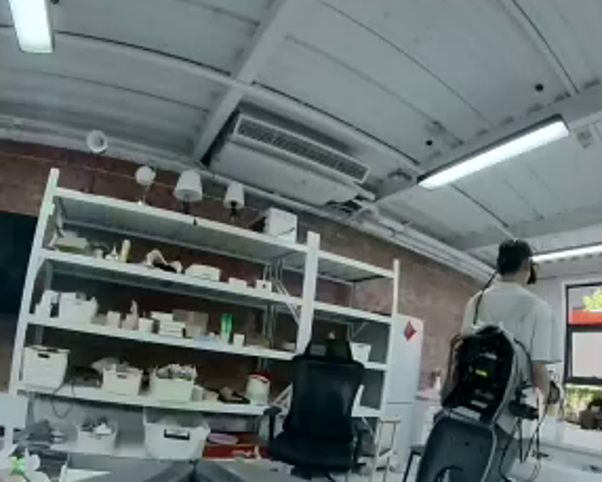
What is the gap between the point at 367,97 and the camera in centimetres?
244.8

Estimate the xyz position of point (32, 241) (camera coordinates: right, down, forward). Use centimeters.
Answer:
(-170.2, -8.1, 159.5)

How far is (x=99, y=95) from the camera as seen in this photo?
2245 millimetres

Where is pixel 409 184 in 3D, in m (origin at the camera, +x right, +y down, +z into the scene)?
(1.080, -0.572, 3.352)

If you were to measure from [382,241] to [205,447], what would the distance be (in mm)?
3055

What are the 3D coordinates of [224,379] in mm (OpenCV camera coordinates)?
(-607, 1174, 2472)

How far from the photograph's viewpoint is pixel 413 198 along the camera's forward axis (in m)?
3.83

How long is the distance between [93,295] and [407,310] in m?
3.53

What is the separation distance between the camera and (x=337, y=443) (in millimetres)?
1853

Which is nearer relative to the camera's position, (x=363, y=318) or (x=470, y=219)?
(x=363, y=318)

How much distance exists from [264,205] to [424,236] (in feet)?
6.18

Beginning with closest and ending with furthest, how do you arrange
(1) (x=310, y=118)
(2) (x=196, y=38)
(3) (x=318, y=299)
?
(2) (x=196, y=38) < (1) (x=310, y=118) < (3) (x=318, y=299)

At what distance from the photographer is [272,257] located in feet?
9.23

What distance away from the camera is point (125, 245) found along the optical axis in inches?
79.08

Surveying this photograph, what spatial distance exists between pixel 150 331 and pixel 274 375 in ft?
4.43

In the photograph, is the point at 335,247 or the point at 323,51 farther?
the point at 335,247

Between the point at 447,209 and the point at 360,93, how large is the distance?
215.3 cm

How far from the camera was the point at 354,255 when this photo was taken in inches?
145.93

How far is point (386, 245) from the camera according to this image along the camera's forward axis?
13.274ft

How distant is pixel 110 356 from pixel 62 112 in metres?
2.28

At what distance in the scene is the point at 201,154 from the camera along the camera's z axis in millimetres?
2804

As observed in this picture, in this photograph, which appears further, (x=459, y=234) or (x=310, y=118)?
(x=459, y=234)

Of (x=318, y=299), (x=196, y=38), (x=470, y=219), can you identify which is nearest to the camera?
(x=196, y=38)
